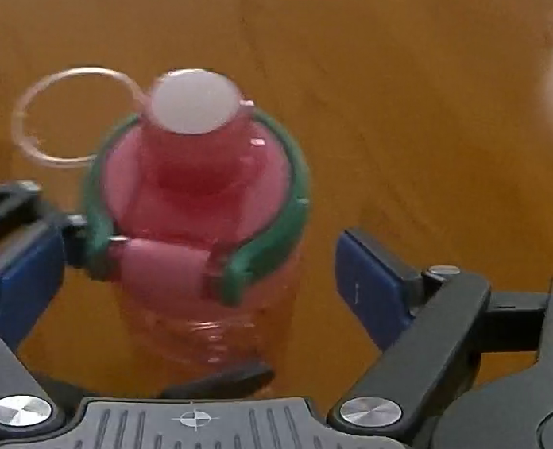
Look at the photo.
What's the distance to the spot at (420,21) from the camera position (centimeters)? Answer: I'd say 49.7 centimeters.
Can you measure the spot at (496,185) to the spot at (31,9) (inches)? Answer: My estimate is 17.1 inches.
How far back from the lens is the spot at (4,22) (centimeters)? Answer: Depth: 48.1 centimeters.
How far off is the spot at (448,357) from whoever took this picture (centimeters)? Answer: Maybe 7.8 centimeters.
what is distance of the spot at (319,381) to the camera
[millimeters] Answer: I'd say 318 millimeters.
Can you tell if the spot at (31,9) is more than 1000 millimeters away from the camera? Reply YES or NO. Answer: NO
